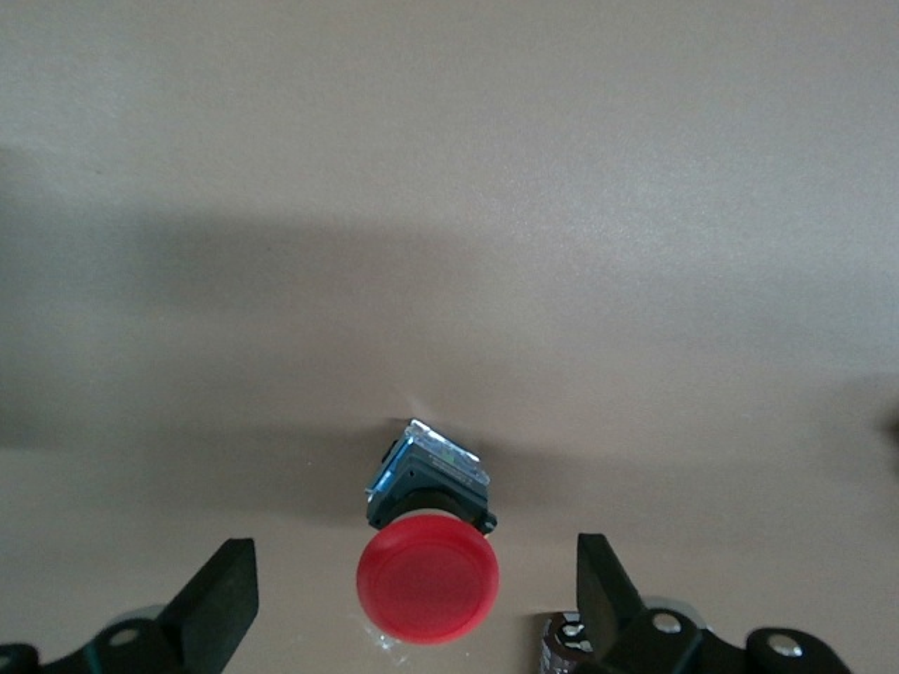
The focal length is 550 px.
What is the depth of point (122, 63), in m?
0.182
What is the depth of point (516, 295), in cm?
20.5
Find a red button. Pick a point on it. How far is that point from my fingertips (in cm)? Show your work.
Where the fingertips would meet: at (419, 548), depth ≈ 16.4 cm
Red button: at (429, 569), depth ≈ 14.2 cm
Forward = object depth - fingertip depth = 14.2 - 16.4 = -2.2 cm
Right of the fingertips ≈ 0.4 cm
Down from the fingertips ≈ -0.3 cm
Total distance = sqrt(forward^2 + right^2 + down^2) = sqrt((-2.2)^2 + 0.4^2 + (-0.3)^2) = 2.3 cm
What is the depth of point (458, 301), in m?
0.204
